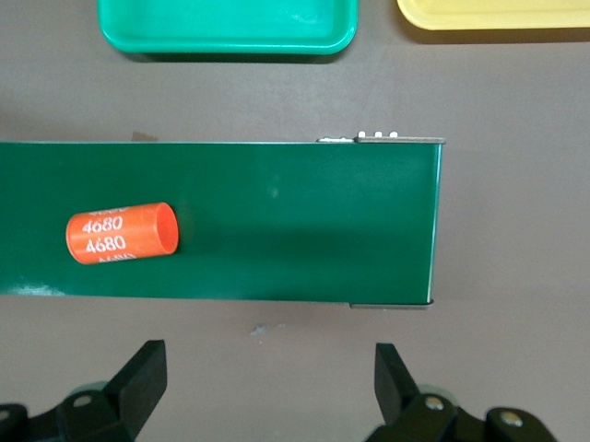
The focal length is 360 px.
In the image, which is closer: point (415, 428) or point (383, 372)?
point (415, 428)

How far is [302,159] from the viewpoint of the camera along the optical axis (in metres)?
0.32

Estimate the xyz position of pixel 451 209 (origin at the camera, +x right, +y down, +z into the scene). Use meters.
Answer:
(0.169, -0.014, 0.390)

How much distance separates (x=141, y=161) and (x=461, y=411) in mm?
311

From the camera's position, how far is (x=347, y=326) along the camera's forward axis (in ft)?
1.37

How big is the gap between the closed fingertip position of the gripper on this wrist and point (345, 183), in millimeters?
192

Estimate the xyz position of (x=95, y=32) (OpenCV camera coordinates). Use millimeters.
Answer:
(-213, -201, 373)

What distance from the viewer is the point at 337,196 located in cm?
32.4

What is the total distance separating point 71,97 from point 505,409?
0.46m

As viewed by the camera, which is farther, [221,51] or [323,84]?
[323,84]

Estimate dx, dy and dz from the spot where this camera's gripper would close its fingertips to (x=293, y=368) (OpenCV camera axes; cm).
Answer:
(0.6, 11.8, 26.7)

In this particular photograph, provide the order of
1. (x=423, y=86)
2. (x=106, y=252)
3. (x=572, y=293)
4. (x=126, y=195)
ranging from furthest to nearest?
(x=572, y=293), (x=423, y=86), (x=126, y=195), (x=106, y=252)

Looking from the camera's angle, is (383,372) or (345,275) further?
(345,275)

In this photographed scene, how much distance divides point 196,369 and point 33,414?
0.739ft

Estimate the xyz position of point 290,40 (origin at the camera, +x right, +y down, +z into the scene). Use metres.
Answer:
(-0.007, -0.181, 0.354)

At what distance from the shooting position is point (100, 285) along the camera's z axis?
34.5 centimetres

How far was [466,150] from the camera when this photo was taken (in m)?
0.38

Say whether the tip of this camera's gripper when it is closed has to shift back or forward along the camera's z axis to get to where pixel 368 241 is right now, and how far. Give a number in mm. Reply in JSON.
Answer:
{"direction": "forward", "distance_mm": 167}

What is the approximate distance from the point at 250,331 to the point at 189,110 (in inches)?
10.24

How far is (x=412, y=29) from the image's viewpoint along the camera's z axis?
1.177 ft

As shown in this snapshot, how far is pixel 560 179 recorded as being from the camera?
14.92 inches

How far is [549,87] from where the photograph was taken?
363 mm

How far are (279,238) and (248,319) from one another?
14.0cm

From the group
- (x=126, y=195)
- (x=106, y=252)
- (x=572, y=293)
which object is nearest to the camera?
(x=106, y=252)

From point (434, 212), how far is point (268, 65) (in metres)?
0.22

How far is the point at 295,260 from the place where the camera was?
33.5 cm

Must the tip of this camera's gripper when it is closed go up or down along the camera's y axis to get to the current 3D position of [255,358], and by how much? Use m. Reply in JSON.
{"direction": "down", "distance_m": 0.105}
